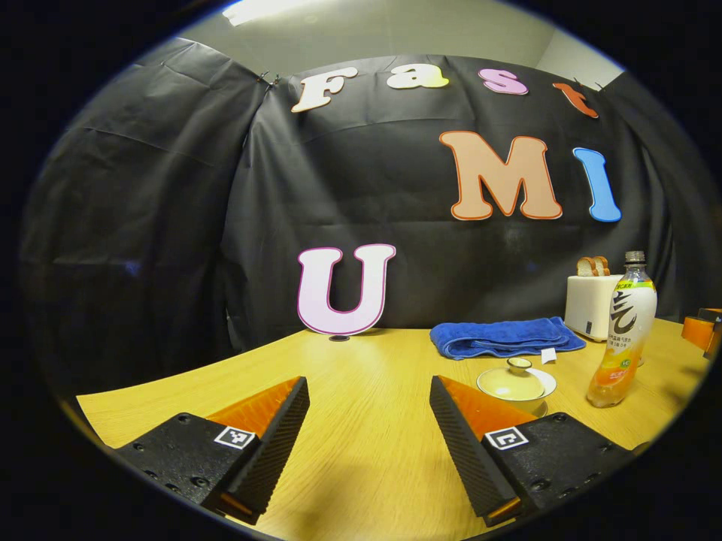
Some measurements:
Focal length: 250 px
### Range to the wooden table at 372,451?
about 17.6 centimeters

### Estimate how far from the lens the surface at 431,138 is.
about 64.8 centimeters

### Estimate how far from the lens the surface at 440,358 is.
about 46.0 centimeters

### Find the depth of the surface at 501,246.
about 63.4 centimeters

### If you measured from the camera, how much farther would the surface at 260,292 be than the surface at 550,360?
about 43.4 centimeters

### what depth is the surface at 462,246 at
about 67.7 centimeters

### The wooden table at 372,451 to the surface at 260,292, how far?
about 70.1 centimeters

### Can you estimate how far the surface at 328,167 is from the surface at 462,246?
about 55.2 centimeters

